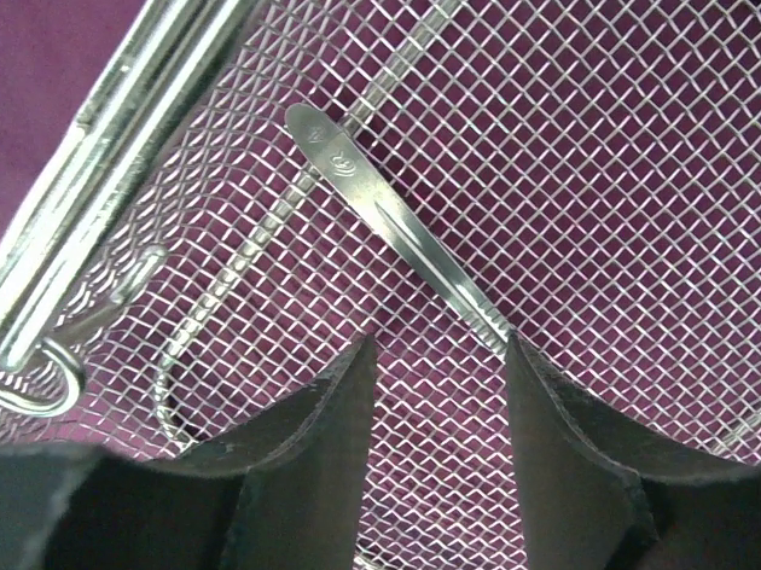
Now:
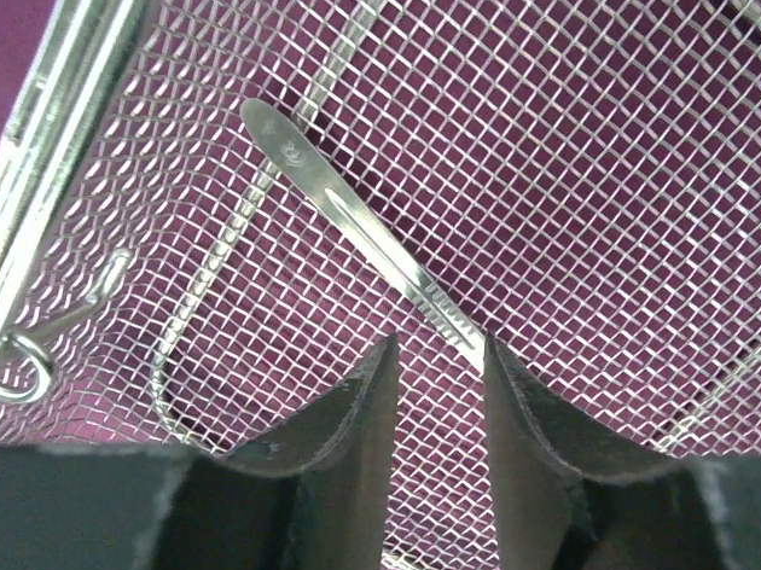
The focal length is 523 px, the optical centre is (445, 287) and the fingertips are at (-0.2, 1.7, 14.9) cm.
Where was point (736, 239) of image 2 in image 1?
[759, 259]
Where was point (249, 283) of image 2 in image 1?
[276, 288]
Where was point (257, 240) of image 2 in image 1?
[291, 244]
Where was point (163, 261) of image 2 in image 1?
[185, 258]
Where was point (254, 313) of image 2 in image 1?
[278, 320]
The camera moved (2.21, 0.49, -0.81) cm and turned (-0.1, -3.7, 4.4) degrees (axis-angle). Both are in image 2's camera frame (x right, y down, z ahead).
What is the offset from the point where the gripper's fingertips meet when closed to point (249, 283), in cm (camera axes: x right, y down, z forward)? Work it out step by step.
Match in image 1: (276, 288)
Lens distortion: small
With the camera's turn undone = (276, 288) rotated by (0.1, 3.7, -4.4) degrees = (313, 299)
Shift in x = 313 - 249 = 64 px
Pixels from centre = 313 - 445 = -132 px
Depth = (focal length × move right - pixels from centre × move ahead) / shift = (523 × 2.21 - (-132) × (-0.81)) / 64 = (1155.83 - 106.92) / 64 = 1048.91 / 64 = 16.4 cm
Right of the camera = (x - centre x) × depth / focal length = (249 - 445) × 16.4 / 523 = -6.1 cm
Down from the camera = (y - centre y) × depth / focal length = (283 - 287) × 16.4 / 523 = -0.1 cm
Offset = (right, down, depth) - fingertips = (-6.1, -0.1, 16.4) - (-0.2, 1.7, 14.9) = (-5.9, -1.8, 1.5) cm
Would closing now pinch that exact spot? no
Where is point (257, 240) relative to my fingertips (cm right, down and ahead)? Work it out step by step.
Match in image 1: (291, 244)
Lens distortion: small
With the camera's turn undone = (291, 244) rotated by (0.1, 3.7, -4.4) degrees = (324, 254)
Shift in x = 324 - 257 = 67 px
Pixels from centre = 324 - 445 = -121 px
Depth = (focal length × move right - pixels from centre × move ahead) / shift = (523 × 2.21 - (-121) × (-0.81)) / 67 = (1155.83 - 98.01) / 67 = 1057.82 / 67 = 15.8 cm
Right of the camera = (x - centre x) × depth / focal length = (257 - 445) × 15.8 / 523 = -5.7 cm
Down from the camera = (y - centre y) × depth / focal length = (240 - 287) × 15.8 / 523 = -1.4 cm
Offset = (right, down, depth) - fingertips = (-5.7, -1.4, 15.8) - (-0.2, 1.7, 14.9) = (-5.5, -3.1, 0.9) cm
Would closing now pinch that exact spot? no
